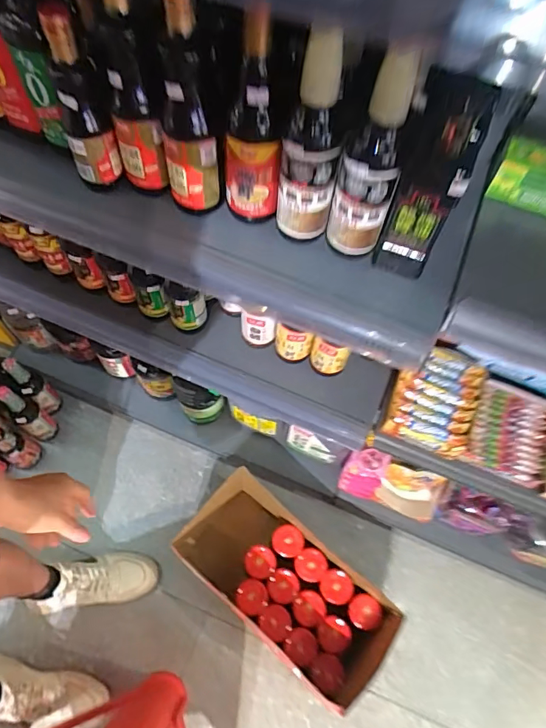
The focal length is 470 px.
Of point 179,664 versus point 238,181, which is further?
point 179,664

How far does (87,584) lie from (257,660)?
411 millimetres

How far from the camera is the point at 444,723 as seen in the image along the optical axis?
992 mm

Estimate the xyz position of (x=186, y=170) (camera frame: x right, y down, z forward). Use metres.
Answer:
(-0.105, -0.236, 0.569)

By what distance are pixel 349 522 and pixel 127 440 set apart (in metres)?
0.632

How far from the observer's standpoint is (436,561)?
3.797 ft

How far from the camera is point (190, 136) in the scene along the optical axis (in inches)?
21.02

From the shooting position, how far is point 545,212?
2.041 feet

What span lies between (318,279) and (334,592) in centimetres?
70.8

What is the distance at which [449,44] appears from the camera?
30.8 cm

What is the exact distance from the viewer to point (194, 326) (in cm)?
89.6

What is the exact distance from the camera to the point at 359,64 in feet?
1.582

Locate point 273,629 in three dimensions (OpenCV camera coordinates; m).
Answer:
(0.002, 0.544, 0.956)

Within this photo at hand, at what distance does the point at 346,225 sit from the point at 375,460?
59.1cm

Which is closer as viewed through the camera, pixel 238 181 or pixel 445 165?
pixel 445 165

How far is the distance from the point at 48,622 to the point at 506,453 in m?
1.035

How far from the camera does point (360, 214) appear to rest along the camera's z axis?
520 mm

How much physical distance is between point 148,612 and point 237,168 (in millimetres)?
991

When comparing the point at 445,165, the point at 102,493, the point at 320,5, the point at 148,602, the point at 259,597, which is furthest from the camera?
the point at 102,493

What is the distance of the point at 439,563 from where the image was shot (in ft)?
3.792

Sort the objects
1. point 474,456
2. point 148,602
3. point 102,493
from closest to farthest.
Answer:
point 474,456 < point 148,602 < point 102,493

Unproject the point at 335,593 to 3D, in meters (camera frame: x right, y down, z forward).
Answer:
(0.131, 0.481, 0.981)

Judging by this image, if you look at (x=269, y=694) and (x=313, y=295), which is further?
(x=269, y=694)
